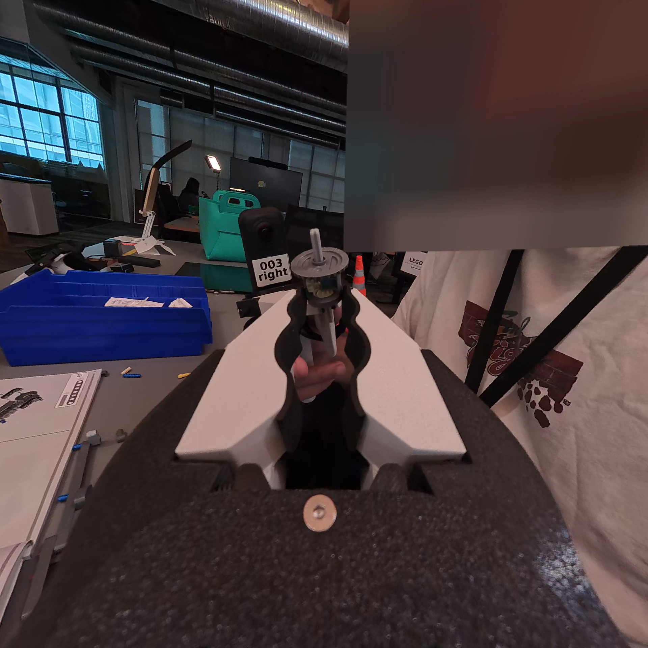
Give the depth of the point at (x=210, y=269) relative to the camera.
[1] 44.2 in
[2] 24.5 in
1
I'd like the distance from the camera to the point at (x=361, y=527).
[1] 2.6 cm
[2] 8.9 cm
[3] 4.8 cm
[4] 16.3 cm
3
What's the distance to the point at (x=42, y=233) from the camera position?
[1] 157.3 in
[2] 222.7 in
1
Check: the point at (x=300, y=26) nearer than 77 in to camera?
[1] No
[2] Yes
1
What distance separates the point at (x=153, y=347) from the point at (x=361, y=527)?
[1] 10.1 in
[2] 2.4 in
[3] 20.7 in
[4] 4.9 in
3
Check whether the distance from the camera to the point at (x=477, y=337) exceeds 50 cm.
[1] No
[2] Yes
1
